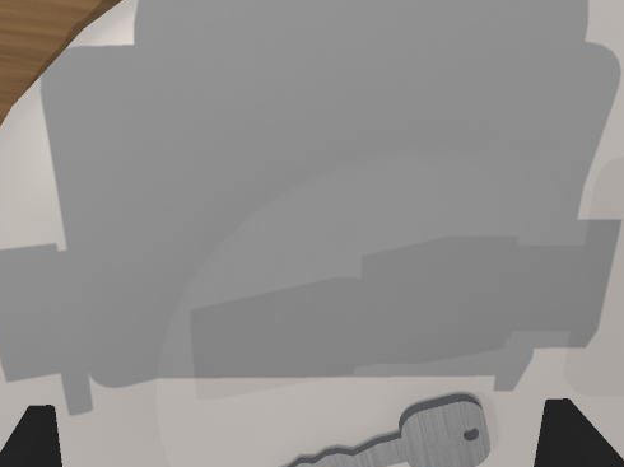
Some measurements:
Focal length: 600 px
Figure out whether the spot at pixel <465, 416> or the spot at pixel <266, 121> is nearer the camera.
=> The closer one is the spot at pixel <266, 121>.
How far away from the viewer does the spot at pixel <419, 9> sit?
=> Looks like 11.3 centimeters.
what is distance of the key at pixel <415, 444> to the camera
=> It's 15.4 centimeters away.
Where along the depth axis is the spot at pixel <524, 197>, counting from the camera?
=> Depth: 13.7 centimeters.
